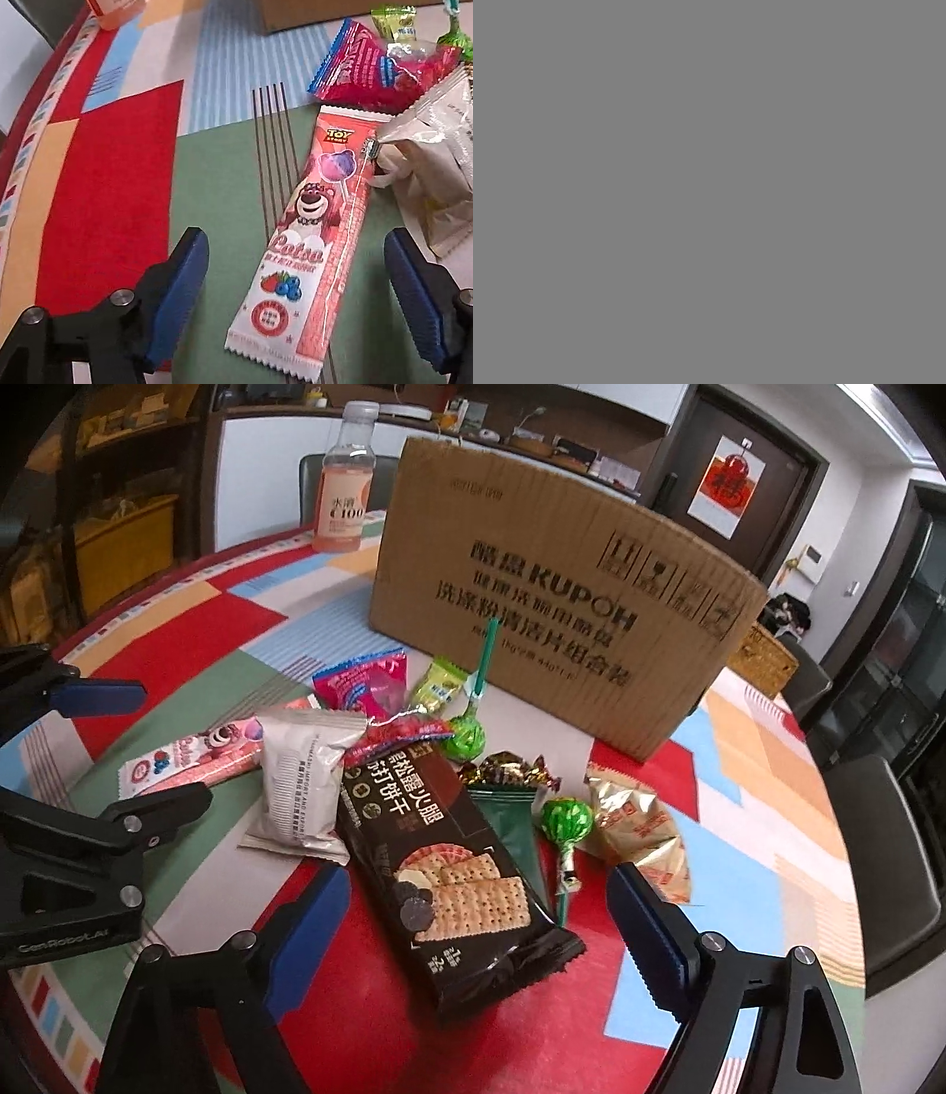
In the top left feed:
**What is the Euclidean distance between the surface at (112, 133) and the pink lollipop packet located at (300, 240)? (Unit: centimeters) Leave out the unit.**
16.0

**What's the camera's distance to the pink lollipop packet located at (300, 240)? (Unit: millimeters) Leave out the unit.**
131

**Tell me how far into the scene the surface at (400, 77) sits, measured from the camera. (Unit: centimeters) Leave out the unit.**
13.6

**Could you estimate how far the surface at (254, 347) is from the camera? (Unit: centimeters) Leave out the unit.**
12.0

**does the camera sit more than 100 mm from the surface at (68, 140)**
Yep.

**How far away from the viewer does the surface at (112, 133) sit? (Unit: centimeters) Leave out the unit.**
22.4

